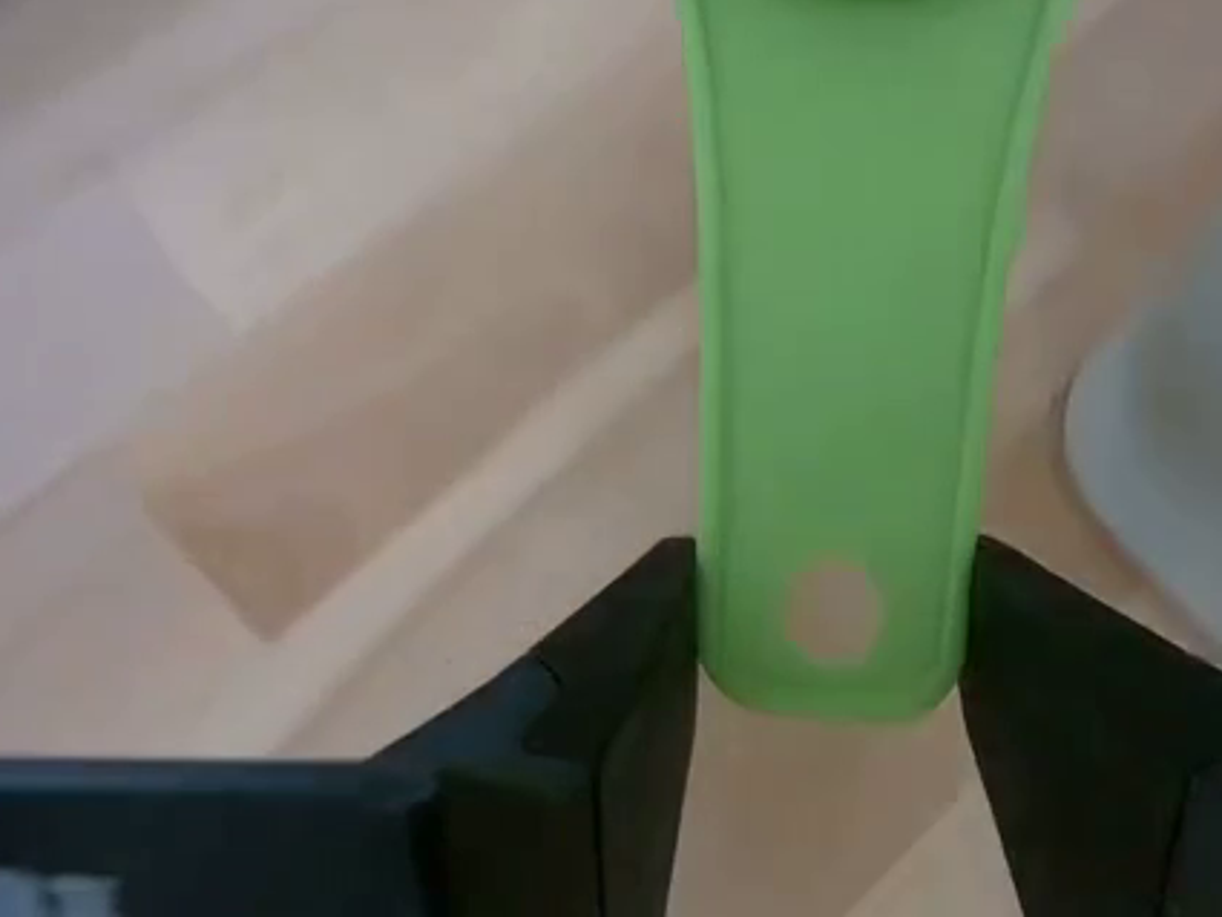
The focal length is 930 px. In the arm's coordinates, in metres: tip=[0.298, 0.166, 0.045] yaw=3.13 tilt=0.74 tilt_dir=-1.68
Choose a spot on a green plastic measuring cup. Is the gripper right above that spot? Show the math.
Green plastic measuring cup: at (858, 286)
Spot straight below the gripper: (822, 570)
Offset right in the picture: about 0.000 m
Offset up in the picture: about 0.022 m
Picture right, in the arm's axes = (cos(yaw), sin(yaw)) = (cos(3.13), sin(3.13)) = (-1.000, 0.012)
Picture up, in the arm's axes = (-sin(yaw), cos(yaw)) = (-0.012, -1.000)
Move = offset right * picture right + offset up * picture up = 0.000 * (-1.000, 0.012) + 0.022 * (-0.012, -1.000) = (0.000, -0.022) m
Target = tip + move = (0.298, 0.166) + (0.000, -0.022) = (0.298, 0.144) m
Length of the move = sqrt(0.000^2 + (-0.022)^2) = 0.022 m
Lined up (within 0.02 m)? 0.022 >= 0.02, so no
